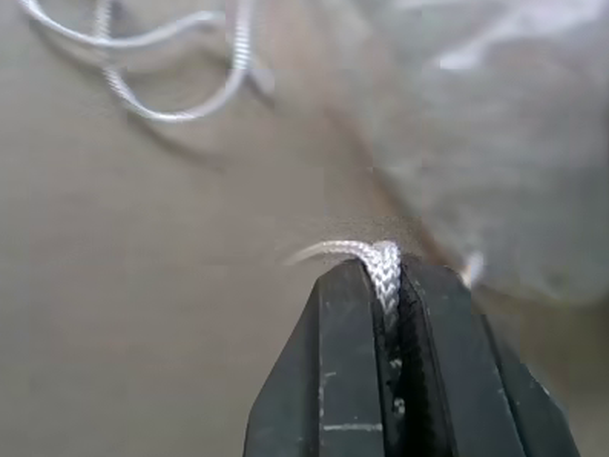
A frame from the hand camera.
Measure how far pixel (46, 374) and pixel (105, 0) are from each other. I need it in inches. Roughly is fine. 4 inches
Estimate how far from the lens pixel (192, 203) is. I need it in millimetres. 155 millimetres
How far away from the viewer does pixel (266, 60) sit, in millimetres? 199 millimetres
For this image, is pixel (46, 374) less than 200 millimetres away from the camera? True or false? true
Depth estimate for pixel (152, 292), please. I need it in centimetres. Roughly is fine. 14 centimetres
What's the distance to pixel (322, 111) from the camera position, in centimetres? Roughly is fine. 20 centimetres
